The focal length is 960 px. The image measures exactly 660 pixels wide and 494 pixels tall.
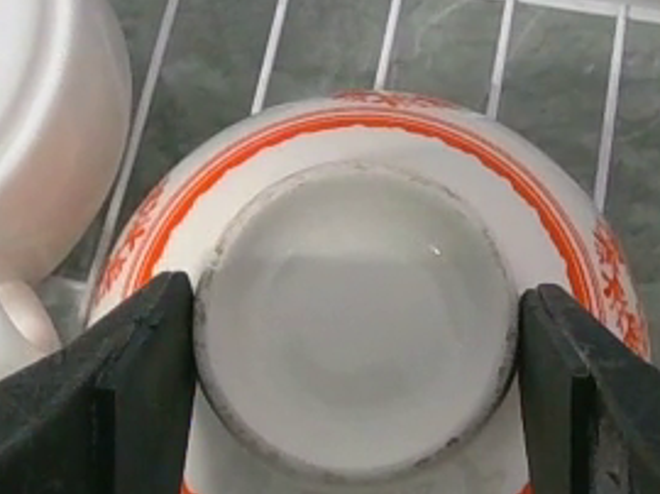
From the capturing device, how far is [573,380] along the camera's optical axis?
4.17 inches

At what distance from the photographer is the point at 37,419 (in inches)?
3.64

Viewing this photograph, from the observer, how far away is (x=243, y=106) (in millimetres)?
267

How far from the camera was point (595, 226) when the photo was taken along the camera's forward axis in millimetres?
166

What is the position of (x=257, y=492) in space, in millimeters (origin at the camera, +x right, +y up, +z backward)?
(-11, -37, -150)

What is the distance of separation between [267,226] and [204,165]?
0.095 feet

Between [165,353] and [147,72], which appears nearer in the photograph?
[165,353]

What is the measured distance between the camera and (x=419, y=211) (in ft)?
0.478

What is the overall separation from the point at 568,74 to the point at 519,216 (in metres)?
0.118

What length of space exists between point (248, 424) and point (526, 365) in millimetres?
41

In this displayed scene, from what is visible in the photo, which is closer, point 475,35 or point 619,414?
point 619,414

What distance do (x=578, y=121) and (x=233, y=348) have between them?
0.493 feet

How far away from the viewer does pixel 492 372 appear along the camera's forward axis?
0.468ft

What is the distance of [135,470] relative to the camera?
0.371 feet

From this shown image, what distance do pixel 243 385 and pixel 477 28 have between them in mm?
160

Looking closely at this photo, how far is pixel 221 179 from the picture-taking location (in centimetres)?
16.6

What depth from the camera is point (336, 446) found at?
141 mm

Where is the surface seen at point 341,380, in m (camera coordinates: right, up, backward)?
(0.002, -0.019, -0.144)

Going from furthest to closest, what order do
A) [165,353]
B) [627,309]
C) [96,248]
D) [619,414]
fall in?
[96,248] > [627,309] > [165,353] > [619,414]

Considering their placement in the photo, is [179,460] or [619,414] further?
[179,460]

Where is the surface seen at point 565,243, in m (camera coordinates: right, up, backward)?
(0.040, 0.001, -0.160)

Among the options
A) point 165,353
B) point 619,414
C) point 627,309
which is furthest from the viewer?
point 627,309

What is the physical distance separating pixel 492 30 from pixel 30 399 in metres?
0.202
